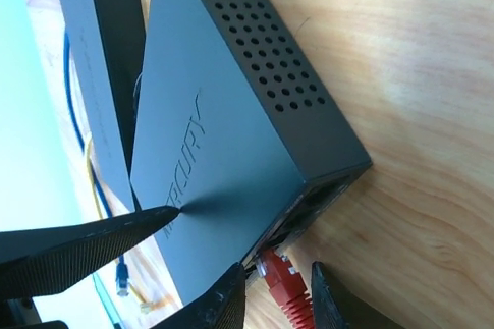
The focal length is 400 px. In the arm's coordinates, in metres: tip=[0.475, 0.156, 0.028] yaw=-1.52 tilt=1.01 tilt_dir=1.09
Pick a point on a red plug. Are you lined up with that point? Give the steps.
Red plug: pixel (285, 283)
Going straight down, the gripper lands at: (279, 269)
Error right in the image ≈ 0.006 m
Error up in the image ≈ -0.002 m
Image right, in the arm's axes = (cos(yaw), sin(yaw)) = (cos(-1.52), sin(-1.52)) = (0.051, -0.999)
Image up, in the arm's axes = (-sin(yaw), cos(yaw)) = (0.999, 0.051)
Move = error right × image right + error up × image up = 0.006 × (0.051, -0.999) + (-0.002) × (0.999, 0.051) = (-0.002, -0.006) m
Goal = tip + move = (0.475, 0.156) + (-0.002, -0.006) = (0.473, 0.150) m
Distance to move = √((-0.002)² + (-0.006)²) = 0.006 m
Lined up (within 0.02 m)? 0.006 < 0.02, so yes
